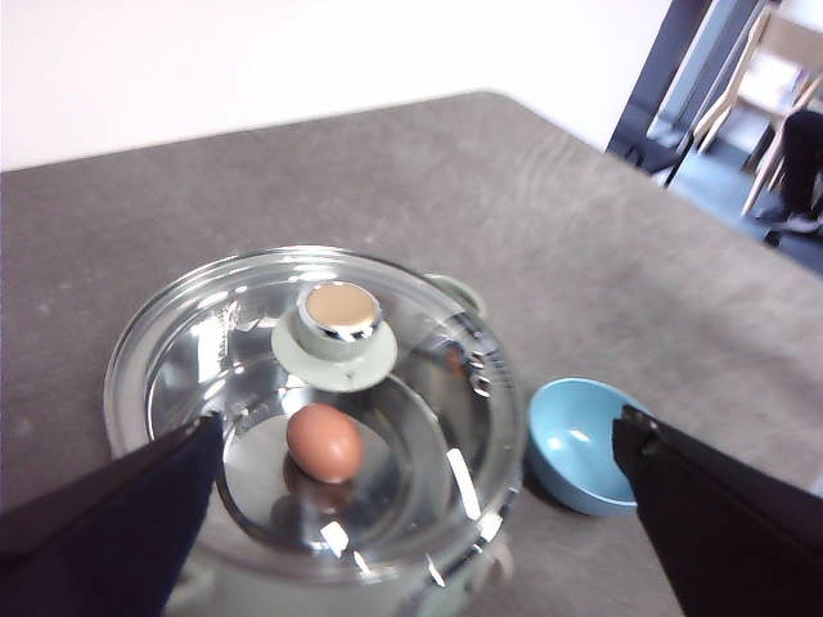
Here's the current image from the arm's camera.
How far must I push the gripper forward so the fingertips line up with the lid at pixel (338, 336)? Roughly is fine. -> About 18 centimeters.
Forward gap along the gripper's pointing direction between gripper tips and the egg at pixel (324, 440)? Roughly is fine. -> Still 22 centimeters.
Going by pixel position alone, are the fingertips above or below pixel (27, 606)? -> The fingertips appear above pixel (27, 606) in the camera image.
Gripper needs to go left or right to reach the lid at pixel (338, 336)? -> Pretty sure it's left.
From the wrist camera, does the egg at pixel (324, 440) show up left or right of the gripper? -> Going by the photo, left.
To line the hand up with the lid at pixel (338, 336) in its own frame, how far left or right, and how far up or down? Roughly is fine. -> It's 4 centimeters to the left and 5 centimeters down.
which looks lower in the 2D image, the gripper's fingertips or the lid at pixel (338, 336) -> The gripper's fingertips are lower in the 2D image.
